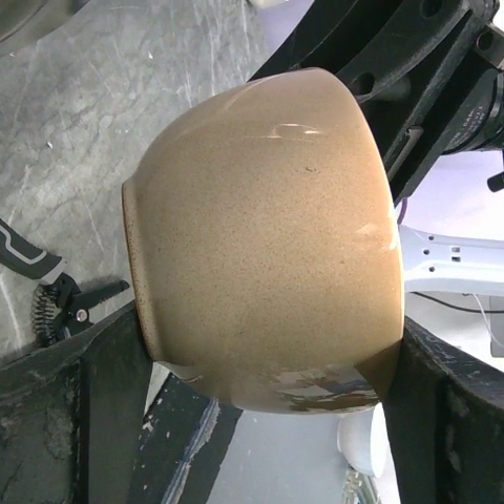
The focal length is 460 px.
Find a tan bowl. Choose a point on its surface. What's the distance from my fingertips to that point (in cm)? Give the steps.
Where the fingertips would meet: at (267, 308), depth ~ 14.9 cm
Tan bowl: at (260, 215), depth ~ 10.1 cm
Ahead = object depth - fingertip depth = 10.1 - 14.9 = -4.8 cm
Right of the fingertips ~ 0.0 cm
Down from the fingertips ~ -2.6 cm
Straight-line distance = sqrt(ahead**2 + right**2 + down**2) = sqrt((-4.8)**2 + 0.0**2 + (-2.6)**2) = 5.5 cm
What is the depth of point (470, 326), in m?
0.854
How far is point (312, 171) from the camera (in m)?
0.102
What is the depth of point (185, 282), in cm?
10.3
